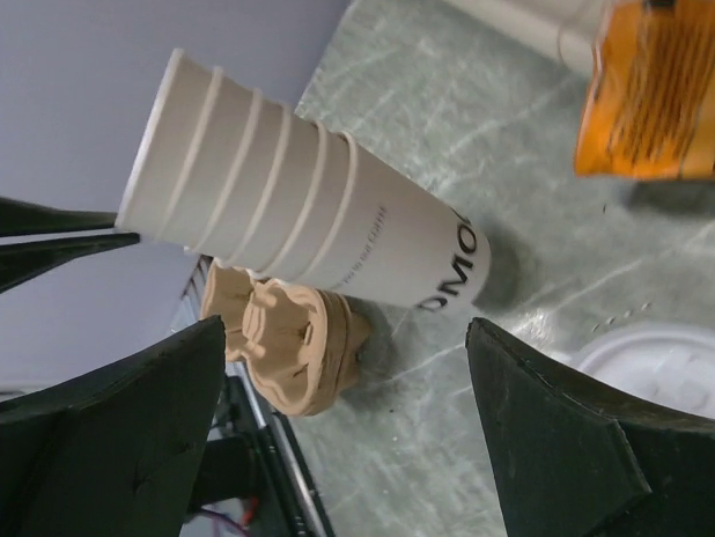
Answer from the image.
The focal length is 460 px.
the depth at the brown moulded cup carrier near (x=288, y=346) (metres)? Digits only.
0.415
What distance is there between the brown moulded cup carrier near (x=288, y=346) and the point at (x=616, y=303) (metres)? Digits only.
0.270
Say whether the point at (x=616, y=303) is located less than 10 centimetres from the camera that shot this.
no
